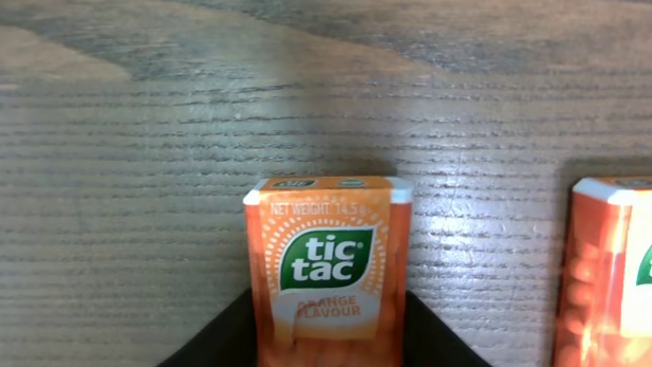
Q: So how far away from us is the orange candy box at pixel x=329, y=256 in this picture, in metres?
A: 0.075 metres
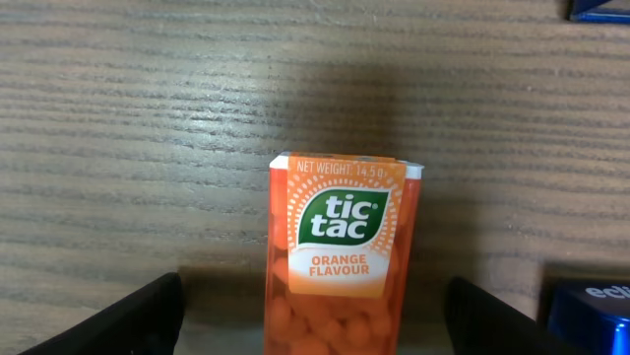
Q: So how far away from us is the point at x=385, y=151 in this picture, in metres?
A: 0.092 metres
